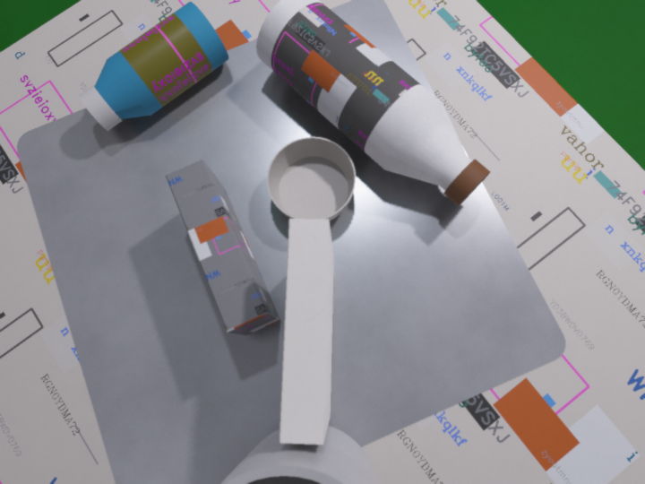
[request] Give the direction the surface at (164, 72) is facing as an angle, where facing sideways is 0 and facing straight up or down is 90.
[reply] about 41 degrees
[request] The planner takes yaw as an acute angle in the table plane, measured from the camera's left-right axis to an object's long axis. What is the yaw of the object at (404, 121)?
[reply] about 45 degrees
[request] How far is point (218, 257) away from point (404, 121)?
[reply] about 0.14 m
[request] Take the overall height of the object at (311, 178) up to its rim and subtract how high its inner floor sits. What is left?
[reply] about 0.02 m
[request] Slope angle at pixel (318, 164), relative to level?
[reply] about 0 degrees
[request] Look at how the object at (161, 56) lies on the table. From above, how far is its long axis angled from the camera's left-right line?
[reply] about 38 degrees
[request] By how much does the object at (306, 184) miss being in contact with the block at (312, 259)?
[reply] about 0.02 m
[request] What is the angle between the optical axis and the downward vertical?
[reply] about 13 degrees
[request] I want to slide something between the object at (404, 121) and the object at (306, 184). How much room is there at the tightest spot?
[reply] about 0.01 m
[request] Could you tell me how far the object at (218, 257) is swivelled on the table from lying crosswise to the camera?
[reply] about 66 degrees
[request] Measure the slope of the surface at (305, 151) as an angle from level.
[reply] about 76 degrees
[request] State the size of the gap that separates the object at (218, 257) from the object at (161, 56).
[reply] about 0.07 m
